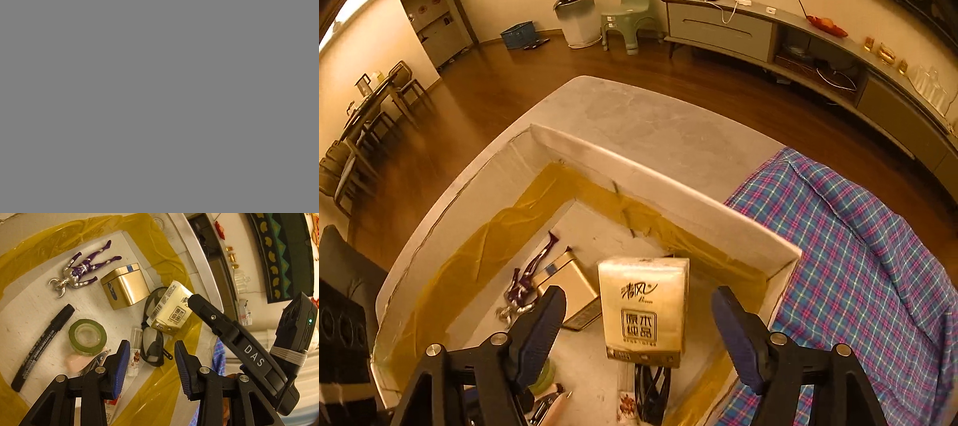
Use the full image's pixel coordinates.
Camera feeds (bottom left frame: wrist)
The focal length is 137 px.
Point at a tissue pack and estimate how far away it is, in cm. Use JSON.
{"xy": [170, 310], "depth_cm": 19.7}
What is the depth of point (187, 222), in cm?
16.5
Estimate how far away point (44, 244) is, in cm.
7.4
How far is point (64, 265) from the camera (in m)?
0.15
